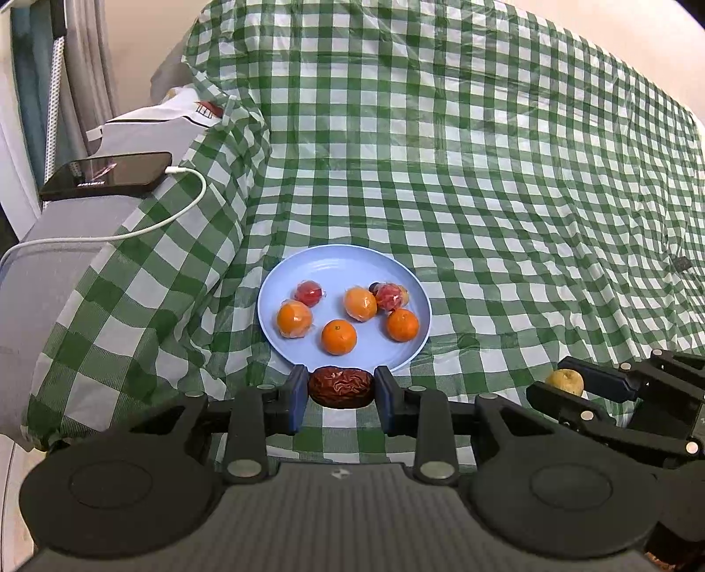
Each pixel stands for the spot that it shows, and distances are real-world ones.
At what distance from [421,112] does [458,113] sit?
87 millimetres

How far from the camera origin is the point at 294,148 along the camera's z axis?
607 mm

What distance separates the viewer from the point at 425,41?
0.518 m

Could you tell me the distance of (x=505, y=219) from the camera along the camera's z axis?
1.833 feet

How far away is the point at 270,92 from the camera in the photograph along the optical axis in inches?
21.68

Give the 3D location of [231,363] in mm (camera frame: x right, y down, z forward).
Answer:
(-117, 76, 328)

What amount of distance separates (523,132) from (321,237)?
552 millimetres

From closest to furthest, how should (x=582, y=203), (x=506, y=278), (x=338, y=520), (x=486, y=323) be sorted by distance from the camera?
(x=338, y=520) < (x=486, y=323) < (x=506, y=278) < (x=582, y=203)

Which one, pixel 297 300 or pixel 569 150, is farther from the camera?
pixel 569 150

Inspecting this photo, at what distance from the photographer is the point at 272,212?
0.516 m

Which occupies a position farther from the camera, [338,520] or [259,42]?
[259,42]

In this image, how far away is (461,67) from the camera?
1.802ft

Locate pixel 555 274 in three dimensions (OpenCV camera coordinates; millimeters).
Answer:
(364, -30, 473)

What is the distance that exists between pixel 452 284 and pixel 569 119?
24.13 inches

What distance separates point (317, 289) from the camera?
37.9 cm

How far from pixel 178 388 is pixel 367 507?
0.760ft

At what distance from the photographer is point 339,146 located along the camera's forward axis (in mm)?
608

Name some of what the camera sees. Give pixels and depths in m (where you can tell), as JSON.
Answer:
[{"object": "green-and-white checked cloth", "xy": [484, 175], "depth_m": 0.625}, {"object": "light blue plate", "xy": [326, 263], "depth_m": 0.432}, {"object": "wrinkled brown date", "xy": [340, 387], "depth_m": 0.133}, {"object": "white cable", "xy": [178, 215]}, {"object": "black phone", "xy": [108, 174], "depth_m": 0.273}, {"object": "yellow fruit", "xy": [565, 382]}]
